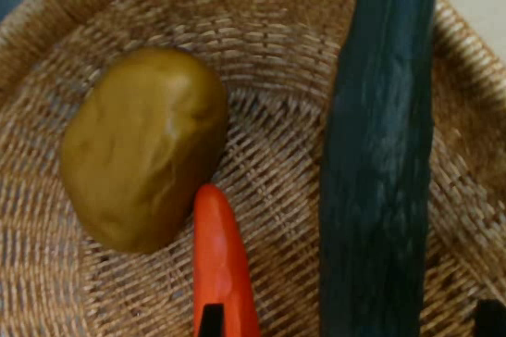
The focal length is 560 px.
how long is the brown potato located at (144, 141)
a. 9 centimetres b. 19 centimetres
a

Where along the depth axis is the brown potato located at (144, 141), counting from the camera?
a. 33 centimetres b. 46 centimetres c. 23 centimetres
c

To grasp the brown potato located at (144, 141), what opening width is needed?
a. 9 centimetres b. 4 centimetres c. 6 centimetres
c

